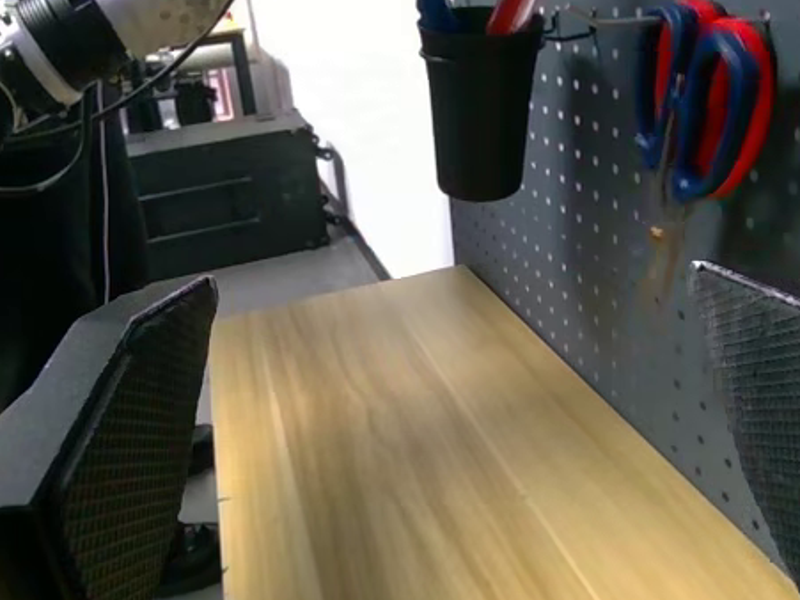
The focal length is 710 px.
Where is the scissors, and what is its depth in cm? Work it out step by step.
Position in the image: (706, 63)
Opposite edges: (696, 199), (712, 1)
Span in pixels = √((712 − 696)² + (199 − 1)²) = 199 px
Real span ≈ 8.9 cm
Distance from the camera = focal length × real span ÷ span in pixels = 710 × 8.9 ÷ 199 = 31.8 cm
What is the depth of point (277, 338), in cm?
68.8
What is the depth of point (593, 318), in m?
0.516
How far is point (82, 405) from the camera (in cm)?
6.5
